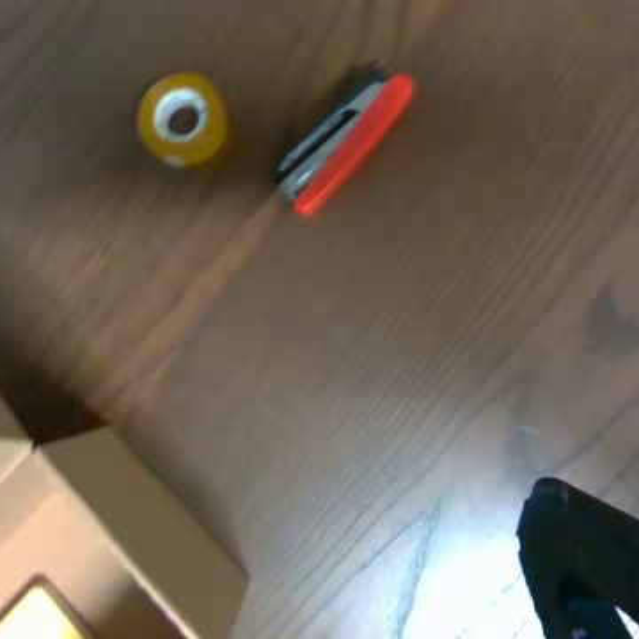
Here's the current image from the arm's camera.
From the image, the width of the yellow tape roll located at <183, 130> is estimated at 5.6 cm.
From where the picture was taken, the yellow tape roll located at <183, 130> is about 38.9 cm away.
